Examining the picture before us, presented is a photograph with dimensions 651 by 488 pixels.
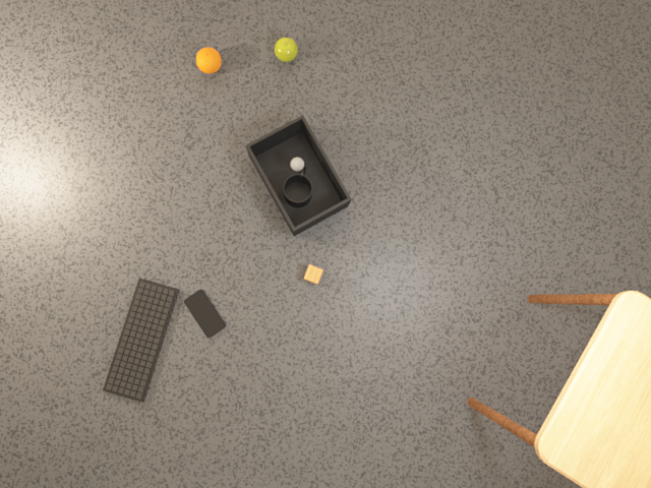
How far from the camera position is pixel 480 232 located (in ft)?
5.147

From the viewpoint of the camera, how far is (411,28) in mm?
1634

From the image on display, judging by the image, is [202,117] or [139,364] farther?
[202,117]

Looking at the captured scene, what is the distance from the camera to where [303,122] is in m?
1.460

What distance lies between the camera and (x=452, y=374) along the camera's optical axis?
1513 millimetres

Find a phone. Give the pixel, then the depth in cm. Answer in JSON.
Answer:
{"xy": [204, 313], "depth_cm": 148.4}

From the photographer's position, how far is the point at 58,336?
1.460 metres

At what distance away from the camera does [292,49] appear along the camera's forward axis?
153.9 centimetres

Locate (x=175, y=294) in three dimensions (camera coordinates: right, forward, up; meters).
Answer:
(-0.469, 1.480, -0.157)

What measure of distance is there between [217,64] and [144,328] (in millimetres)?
869

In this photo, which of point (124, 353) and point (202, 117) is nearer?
point (124, 353)

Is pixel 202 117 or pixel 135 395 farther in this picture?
pixel 202 117

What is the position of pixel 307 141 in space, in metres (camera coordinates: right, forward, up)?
(-0.058, 1.563, 0.335)

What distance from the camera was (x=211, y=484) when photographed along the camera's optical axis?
1437 millimetres

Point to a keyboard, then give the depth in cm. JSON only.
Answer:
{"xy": [140, 340], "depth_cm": 145.8}

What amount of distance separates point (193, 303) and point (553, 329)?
1.144m

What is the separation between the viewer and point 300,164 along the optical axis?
4.781 ft

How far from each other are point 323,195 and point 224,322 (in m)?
0.514

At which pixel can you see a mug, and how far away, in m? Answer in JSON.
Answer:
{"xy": [298, 189], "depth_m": 1.545}

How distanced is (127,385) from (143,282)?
0.318 meters
